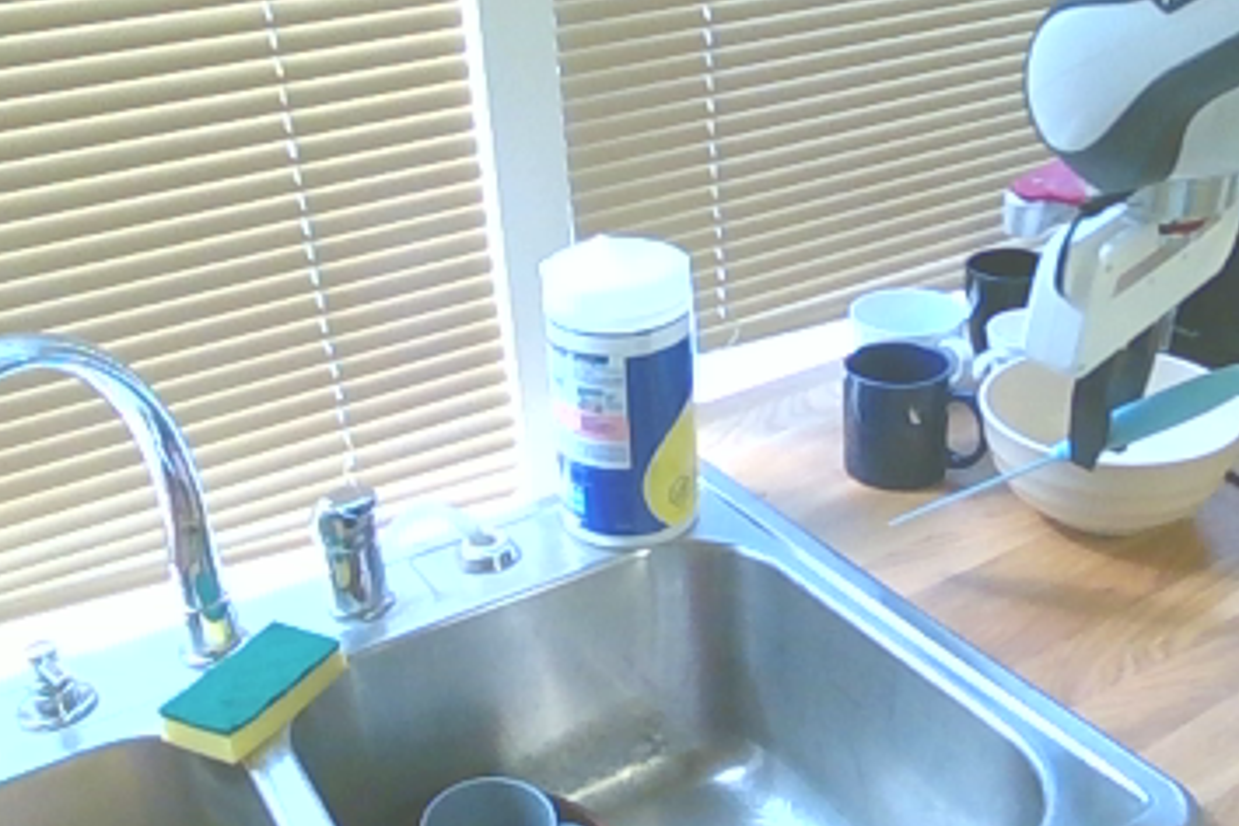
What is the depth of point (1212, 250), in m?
0.83
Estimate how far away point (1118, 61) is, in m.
0.58
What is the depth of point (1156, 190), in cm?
72.9
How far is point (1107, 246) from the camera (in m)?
0.72
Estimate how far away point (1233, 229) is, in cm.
84.0
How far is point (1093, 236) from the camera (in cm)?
72.2
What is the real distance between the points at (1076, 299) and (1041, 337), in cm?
3.0
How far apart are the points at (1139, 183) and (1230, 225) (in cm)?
25.3
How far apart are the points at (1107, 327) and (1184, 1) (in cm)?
23.8
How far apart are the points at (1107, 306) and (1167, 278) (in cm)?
7.3
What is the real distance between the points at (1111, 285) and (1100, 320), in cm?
2.0
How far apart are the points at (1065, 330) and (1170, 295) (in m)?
0.12
